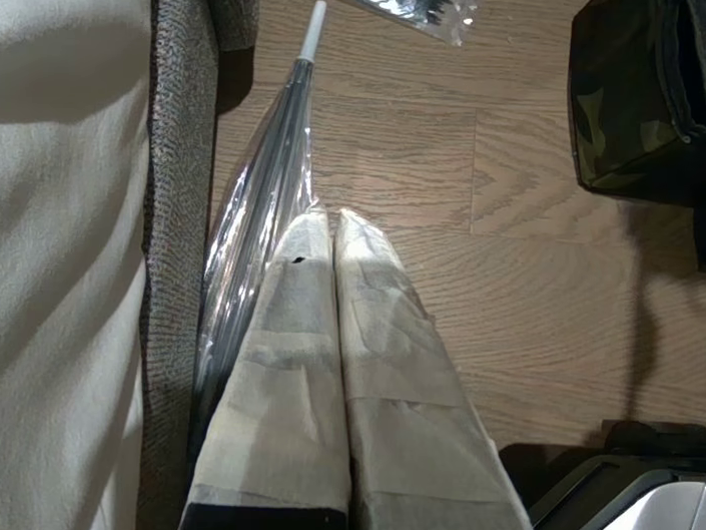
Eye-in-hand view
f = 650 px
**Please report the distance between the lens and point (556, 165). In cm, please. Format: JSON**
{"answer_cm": 70.3}

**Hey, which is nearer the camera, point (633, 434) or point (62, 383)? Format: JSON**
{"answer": "point (62, 383)"}

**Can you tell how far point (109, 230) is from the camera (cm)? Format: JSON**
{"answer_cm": 24.5}

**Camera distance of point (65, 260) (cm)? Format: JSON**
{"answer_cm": 19.9}

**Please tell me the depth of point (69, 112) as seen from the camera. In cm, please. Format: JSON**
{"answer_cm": 20.2}

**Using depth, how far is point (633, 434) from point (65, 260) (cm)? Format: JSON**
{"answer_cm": 62.4}

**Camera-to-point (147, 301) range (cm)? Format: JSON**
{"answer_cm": 32.8}

